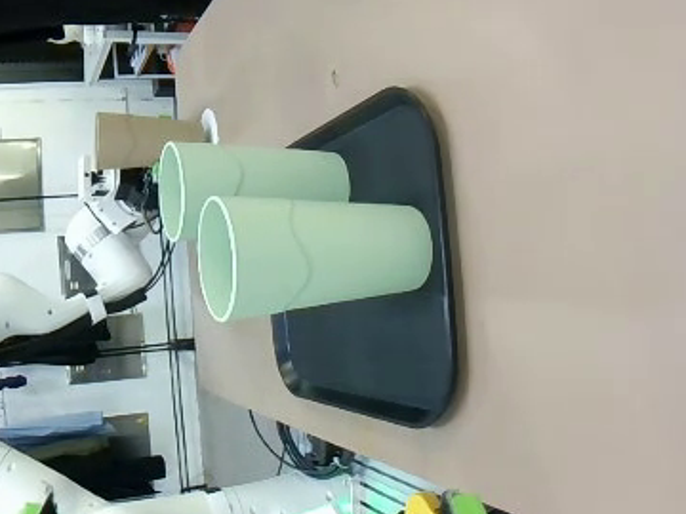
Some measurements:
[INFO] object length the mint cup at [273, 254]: 0.172m
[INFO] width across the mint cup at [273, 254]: 0.071m
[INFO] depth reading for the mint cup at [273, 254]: 0.445m
